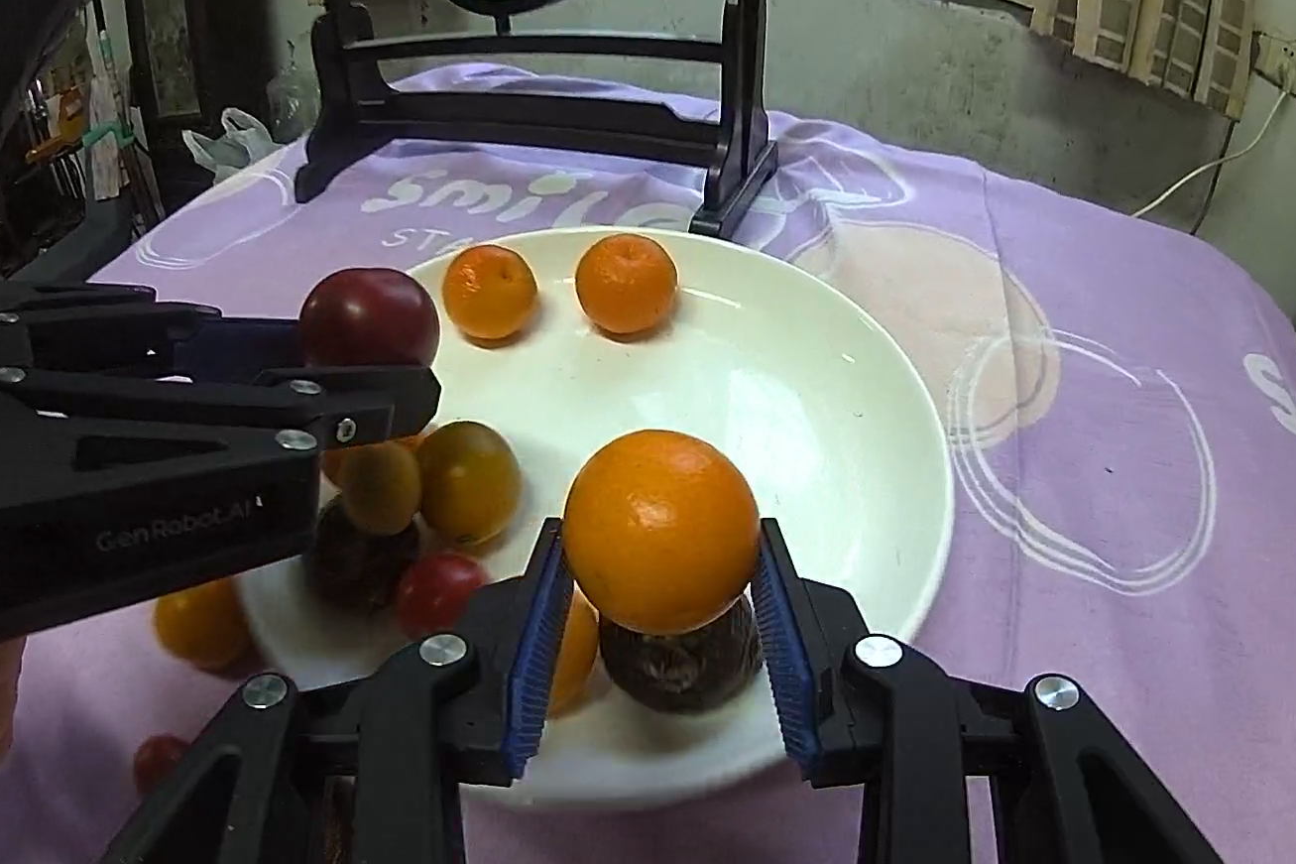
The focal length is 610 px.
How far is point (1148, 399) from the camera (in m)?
0.237
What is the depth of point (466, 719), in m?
0.068
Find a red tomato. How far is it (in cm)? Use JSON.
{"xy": [359, 316], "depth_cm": 13.9}
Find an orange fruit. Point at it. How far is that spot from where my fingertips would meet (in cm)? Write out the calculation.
Where the fingertips would meet: at (667, 551), depth ≈ 12.9 cm
Orange fruit: at (623, 276), depth ≈ 26.2 cm
Forward = object depth - fingertip depth = 26.2 - 12.9 = 13.3 cm
Right of the fingertips ≈ -1.8 cm
Down from the fingertips ≈ -8.2 cm
Straight-line distance = √(forward² + right² + down²) = √(13.3² + (-1.8)² + (-8.2)²) = 15.7 cm
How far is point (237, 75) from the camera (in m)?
1.102
